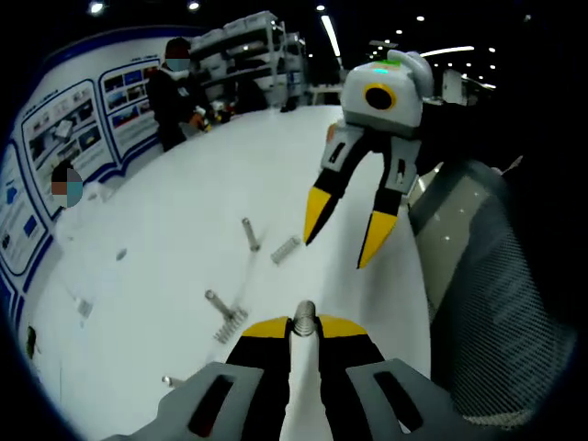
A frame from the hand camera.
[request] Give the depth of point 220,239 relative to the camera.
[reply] 32.4 centimeters
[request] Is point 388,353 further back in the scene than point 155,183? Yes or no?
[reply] No
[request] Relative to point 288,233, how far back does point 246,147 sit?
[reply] 37.6 centimeters
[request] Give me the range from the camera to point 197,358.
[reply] 17.1 centimeters
